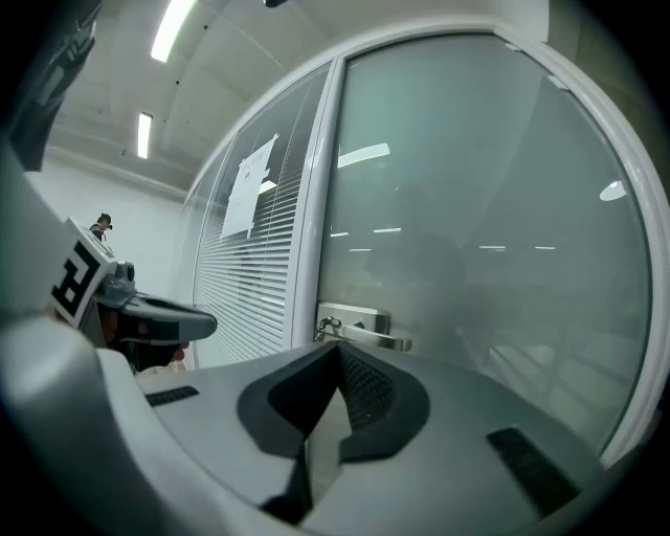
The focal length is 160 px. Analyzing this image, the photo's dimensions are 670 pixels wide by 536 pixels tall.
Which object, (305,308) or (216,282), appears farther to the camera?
(216,282)

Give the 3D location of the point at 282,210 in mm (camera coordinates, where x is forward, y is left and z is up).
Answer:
(469, 166, 166)

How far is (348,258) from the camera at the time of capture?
0.359 m

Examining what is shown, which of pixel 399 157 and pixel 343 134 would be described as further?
pixel 343 134

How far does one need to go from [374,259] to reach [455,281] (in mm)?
163

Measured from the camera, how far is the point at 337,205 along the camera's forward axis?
39.3cm

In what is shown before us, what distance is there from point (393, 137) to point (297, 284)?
1.475 ft

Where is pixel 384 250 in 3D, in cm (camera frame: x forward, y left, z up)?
(31.7, -10.3, 2.7)

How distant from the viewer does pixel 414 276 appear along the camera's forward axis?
0.280 metres

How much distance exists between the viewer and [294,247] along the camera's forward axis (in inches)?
15.22

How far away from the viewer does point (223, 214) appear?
2.478ft

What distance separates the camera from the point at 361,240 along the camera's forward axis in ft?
1.138

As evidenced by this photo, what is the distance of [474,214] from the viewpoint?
0.231 metres

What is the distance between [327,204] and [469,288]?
37.6 cm

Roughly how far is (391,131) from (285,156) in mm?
383

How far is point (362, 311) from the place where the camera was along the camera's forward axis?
1.036 ft

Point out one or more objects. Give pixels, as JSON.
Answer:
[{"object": "handle", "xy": [359, 332]}]
